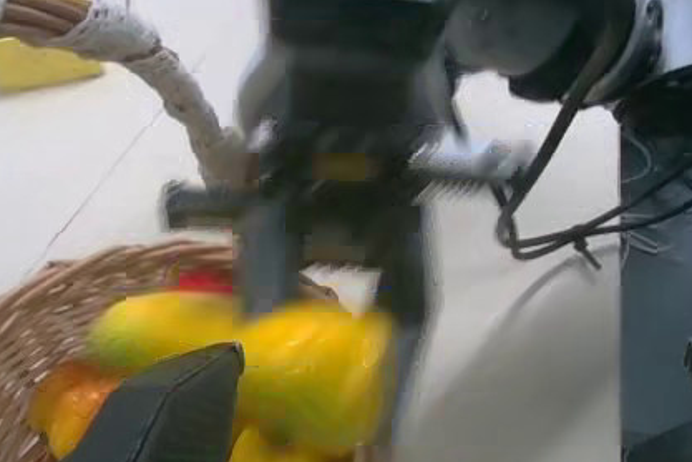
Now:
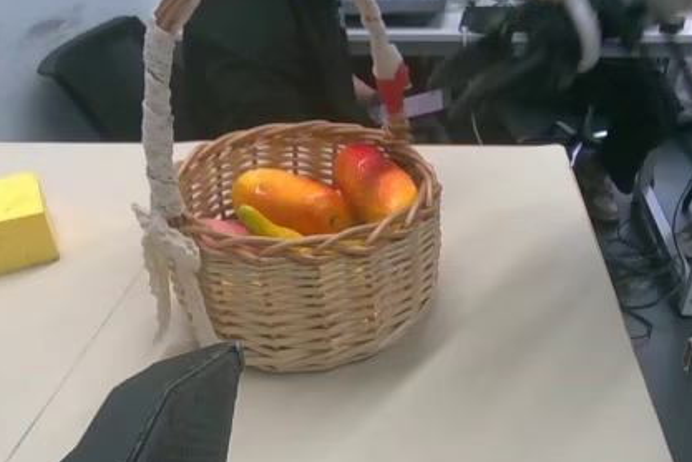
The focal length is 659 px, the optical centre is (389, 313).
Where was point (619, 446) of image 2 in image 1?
[582, 296]
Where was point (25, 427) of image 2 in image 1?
[61, 224]
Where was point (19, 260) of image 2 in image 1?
[66, 72]
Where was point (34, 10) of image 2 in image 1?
out of view
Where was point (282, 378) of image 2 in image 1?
hidden
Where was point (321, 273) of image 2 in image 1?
moved
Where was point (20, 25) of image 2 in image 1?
out of view
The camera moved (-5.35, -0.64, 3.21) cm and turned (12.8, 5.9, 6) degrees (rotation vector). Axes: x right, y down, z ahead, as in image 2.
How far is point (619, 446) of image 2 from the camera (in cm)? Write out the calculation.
In image 1: (582, 296)
Lens distortion: small
Corrected for the turn = (582, 296) rotated by (-12.8, -5.9, -6) degrees = (517, 427)
Disparity in x = 517 - 619 = -102 px
Pixels from centre = 517 - 389 = 128 px
Depth = (focal length · move right - pixels from centre · move ahead) / disparity = (659 · (-5.35) - 128 · 3.21) / (-102) = (-3525.65 - 410.88) / (-102) = -3936.53 / (-102) = 38.6 cm
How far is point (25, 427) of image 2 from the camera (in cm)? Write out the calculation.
In image 1: (61, 224)
Lens distortion: small
Corrected for the turn = (61, 224) rotated by (-12.8, -5.9, -6) degrees = (-29, 412)
Disparity in x = -29 - 25 = -54 px
Pixels from centre = -29 - 389 = -418 px
Depth = (focal length · move right - pixels from centre · move ahead) / disparity = (659 · (-5.35) - (-418) · 3.21) / (-54) = (-3525.65 - (-1341.78)) / (-54) = -2183.87 / (-54) = 40.4 cm
